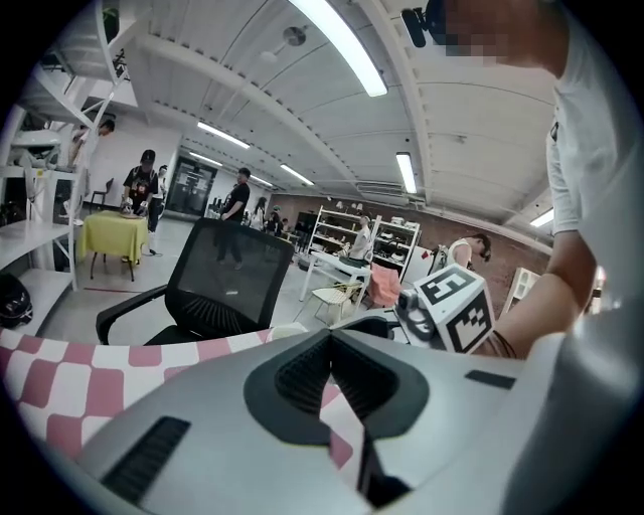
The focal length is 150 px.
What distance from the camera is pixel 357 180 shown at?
12.398 feet

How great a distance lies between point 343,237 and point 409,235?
178.9 centimetres

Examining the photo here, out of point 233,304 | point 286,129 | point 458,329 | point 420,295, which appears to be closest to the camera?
point 458,329

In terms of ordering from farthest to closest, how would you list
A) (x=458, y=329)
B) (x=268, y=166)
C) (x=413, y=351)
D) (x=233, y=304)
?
1. (x=268, y=166)
2. (x=233, y=304)
3. (x=458, y=329)
4. (x=413, y=351)

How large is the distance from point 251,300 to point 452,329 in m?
0.592

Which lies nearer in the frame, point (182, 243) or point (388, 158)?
point (388, 158)

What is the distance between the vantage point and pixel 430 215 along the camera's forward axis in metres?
3.409

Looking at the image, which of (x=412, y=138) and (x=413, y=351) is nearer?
(x=413, y=351)

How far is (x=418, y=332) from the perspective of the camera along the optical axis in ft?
0.428

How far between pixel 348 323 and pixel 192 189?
6.914m

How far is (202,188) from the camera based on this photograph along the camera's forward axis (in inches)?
181.22

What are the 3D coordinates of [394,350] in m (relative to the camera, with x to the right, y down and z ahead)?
(0.039, 0.050, 0.070)

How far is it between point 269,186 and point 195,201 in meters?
2.955

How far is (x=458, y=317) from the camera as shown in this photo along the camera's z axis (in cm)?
10.0

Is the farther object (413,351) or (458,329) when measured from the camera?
(458,329)

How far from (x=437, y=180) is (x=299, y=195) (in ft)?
13.569

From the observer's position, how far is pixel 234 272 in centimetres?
56.4

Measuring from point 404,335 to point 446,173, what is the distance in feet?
11.108

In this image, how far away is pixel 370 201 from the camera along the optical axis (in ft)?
14.079

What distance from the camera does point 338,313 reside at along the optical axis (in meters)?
2.272

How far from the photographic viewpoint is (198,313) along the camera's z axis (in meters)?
0.508

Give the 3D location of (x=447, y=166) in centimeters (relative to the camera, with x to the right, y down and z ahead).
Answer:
(215.1, -157.2, 196.5)

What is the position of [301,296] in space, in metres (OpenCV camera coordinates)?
(-0.349, 0.633, 2.378)
